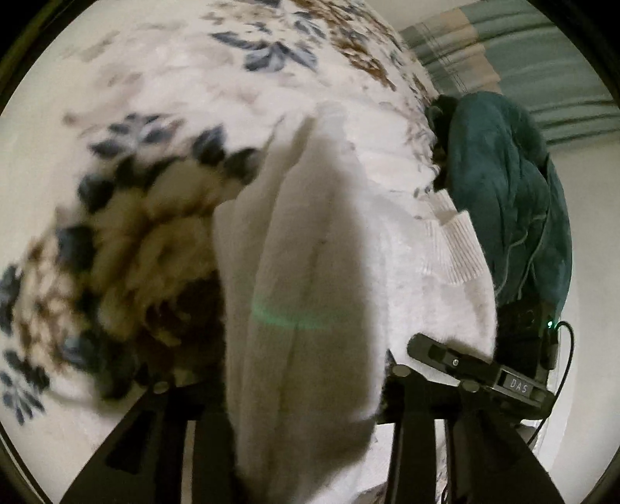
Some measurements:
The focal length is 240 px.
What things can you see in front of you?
I can see a cream garment, a floral fabric covering, a dark teal cloth item, a striped or plaid cloth, a black device with a cable, and black gripper fingers.

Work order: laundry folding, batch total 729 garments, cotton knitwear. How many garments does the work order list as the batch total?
The work order lists a batch total of 729 garments.

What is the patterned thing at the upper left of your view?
It is a pale fabric covering with a floral print.

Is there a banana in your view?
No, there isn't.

Taking depth into account, what's the distance between the floral bedspread at (162, 128) and the dark teal garment at (511, 193) in m?
0.400m

